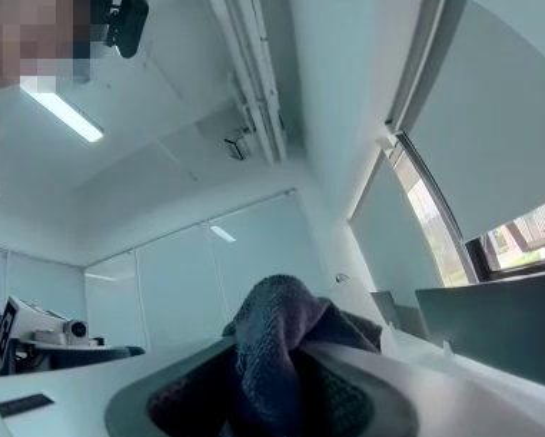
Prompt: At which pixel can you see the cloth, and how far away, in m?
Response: (275, 363), 0.07 metres

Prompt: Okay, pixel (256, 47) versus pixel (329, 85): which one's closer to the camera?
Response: It's pixel (329, 85).

